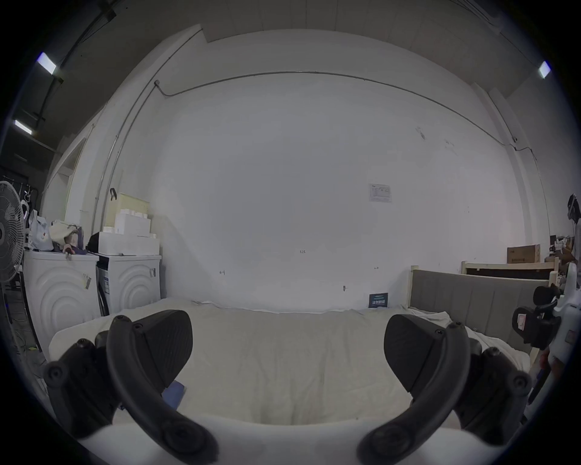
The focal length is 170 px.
Query: Tell me the distance from the camera to pixel (327, 126). I need it in m.
Result: 1.42 metres.
Query: Depth of pixel (323, 243) from the viewer? I need it in m.
Result: 1.31 metres.
Query: Tell me how far into the scene pixel (198, 269) sits, measured from the camera. I need it in m.
Result: 1.32 metres.
Query: I want to know how far pixel (252, 84) is from the camera. I need it in m.
Result: 1.51 metres.
